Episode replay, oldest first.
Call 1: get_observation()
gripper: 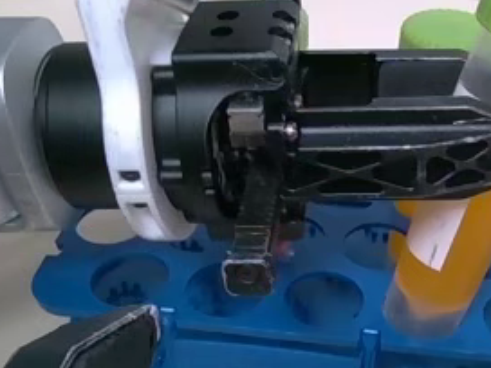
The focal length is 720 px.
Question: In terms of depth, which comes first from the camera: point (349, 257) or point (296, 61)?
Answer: point (296, 61)

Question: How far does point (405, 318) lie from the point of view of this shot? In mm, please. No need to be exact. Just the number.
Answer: 225

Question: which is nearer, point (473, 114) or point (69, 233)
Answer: point (473, 114)

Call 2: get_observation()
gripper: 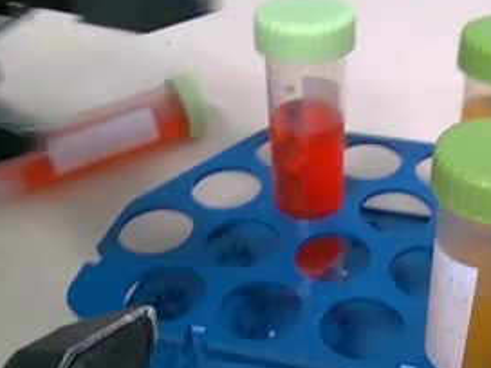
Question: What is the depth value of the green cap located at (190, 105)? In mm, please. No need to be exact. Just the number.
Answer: 383

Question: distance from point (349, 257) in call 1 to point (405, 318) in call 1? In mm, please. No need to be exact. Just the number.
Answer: 44

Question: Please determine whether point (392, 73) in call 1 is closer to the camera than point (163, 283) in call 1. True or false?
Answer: True

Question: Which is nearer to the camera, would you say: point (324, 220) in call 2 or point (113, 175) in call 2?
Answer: point (324, 220) in call 2

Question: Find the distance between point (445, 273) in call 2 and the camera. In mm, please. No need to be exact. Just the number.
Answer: 188

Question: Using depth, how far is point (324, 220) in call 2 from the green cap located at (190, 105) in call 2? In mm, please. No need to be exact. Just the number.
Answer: 137

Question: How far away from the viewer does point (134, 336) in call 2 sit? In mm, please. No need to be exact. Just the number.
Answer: 91

